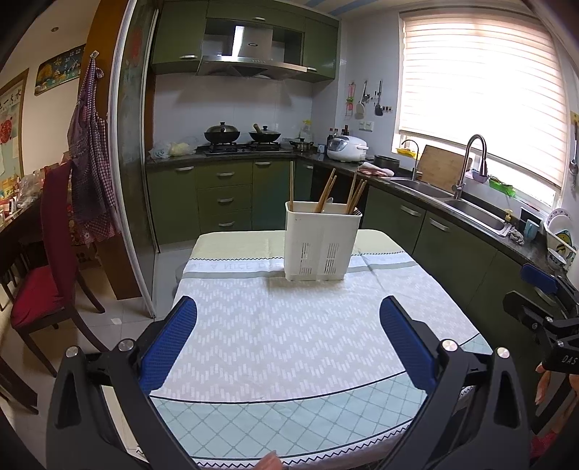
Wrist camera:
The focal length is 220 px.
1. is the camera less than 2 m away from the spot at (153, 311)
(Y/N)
Y
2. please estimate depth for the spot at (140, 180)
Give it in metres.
Estimated at 1.33 m.
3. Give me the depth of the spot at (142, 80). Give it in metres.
Looks like 1.05 m.
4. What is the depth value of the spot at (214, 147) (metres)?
Approximately 1.76 m.
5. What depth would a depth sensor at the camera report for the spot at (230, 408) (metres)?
I'd say 0.22 m.
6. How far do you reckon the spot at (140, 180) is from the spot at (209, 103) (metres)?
About 1.05 m.
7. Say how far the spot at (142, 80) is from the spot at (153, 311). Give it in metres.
About 1.61 m, straight-line.
